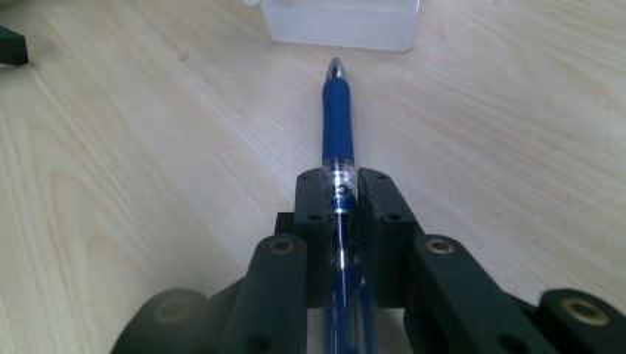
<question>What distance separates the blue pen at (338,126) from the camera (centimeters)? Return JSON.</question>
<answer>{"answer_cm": 11.2}</answer>
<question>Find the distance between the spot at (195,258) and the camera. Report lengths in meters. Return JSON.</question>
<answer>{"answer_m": 0.115}</answer>
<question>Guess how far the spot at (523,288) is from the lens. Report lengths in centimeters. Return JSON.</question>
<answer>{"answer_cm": 9.6}</answer>
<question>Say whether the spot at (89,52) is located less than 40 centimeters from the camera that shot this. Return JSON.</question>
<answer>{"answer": true}</answer>
